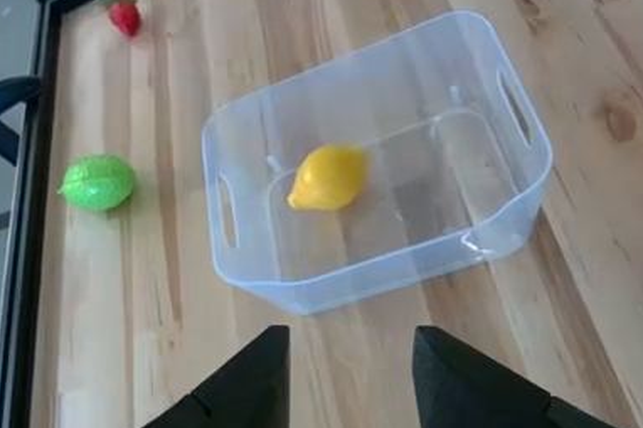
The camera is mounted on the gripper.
- If a vertical line through the gripper splits the frame and I delete the piece lacking the green fruit at (100,176), is it the left or right piece that gets deleted?
- right
- If the green fruit at (100,176) slides left in the image, does the sideways gap between it and the yellow lemon get smaller?
- no
